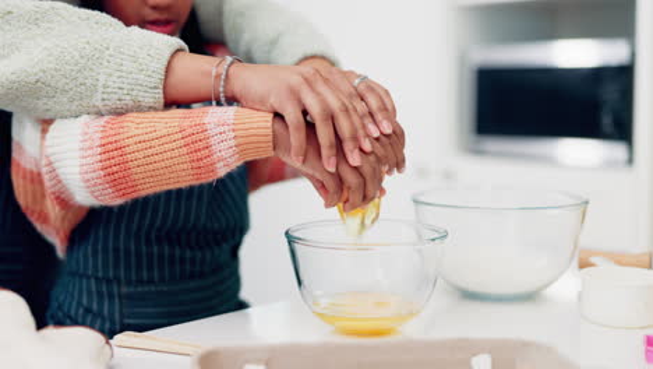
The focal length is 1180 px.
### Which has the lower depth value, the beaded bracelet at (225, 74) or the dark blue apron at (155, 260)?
the beaded bracelet

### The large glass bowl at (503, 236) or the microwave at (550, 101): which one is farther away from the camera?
the microwave

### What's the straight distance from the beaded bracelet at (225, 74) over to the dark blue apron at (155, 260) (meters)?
0.4m

